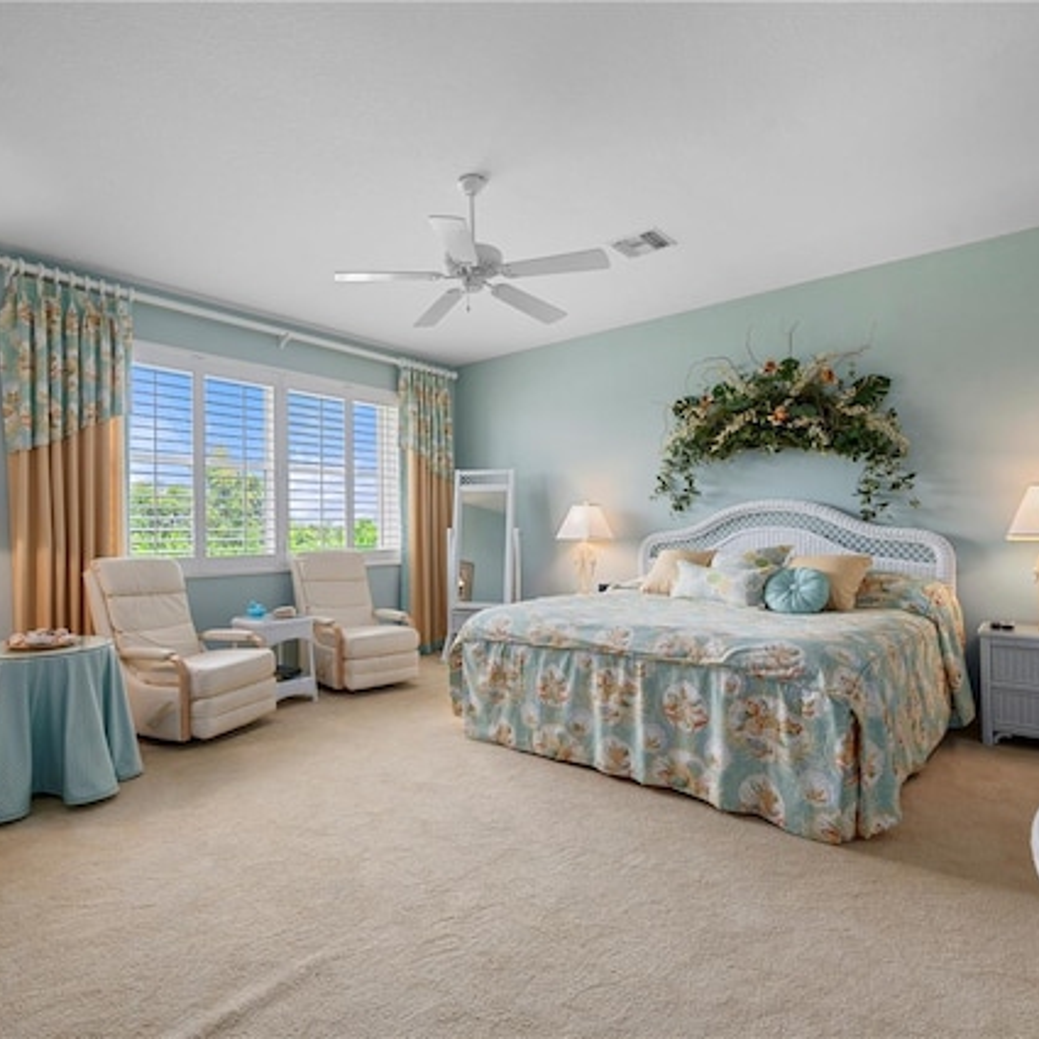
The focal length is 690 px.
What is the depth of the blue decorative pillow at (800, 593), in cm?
373.2
